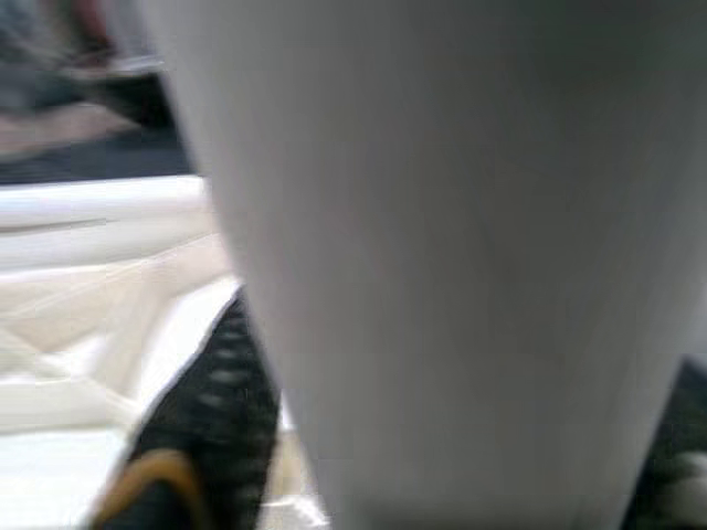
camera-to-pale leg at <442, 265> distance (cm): 5.0
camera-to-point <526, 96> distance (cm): 4.4
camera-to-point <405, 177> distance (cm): 4.7
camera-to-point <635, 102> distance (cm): 4.4
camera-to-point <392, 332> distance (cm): 5.6
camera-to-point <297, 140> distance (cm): 4.8
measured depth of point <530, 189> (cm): 4.6
